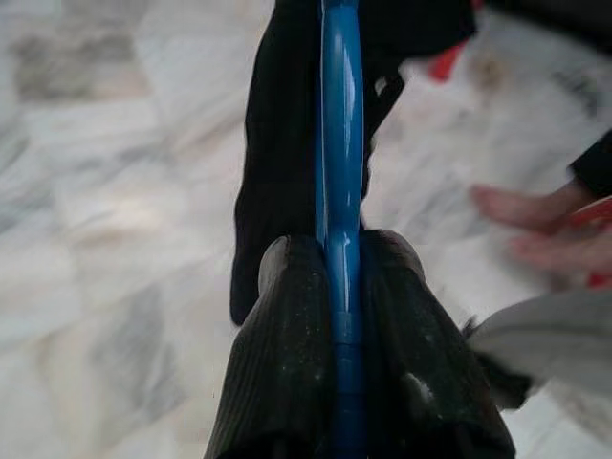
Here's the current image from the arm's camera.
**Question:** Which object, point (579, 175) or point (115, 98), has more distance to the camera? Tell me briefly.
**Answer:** Looks like point (115, 98).

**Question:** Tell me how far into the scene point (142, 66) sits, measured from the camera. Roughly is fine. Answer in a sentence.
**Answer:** The depth is 102 cm.

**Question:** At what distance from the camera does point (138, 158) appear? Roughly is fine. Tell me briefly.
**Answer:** Around 90 cm.

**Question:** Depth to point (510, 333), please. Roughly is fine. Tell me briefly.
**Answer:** 38 cm.

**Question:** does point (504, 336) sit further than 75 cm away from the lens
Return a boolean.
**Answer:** False

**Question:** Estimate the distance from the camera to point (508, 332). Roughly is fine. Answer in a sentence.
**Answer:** It's 39 cm away.

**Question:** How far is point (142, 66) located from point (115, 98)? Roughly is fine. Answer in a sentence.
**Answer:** I get 13 cm.

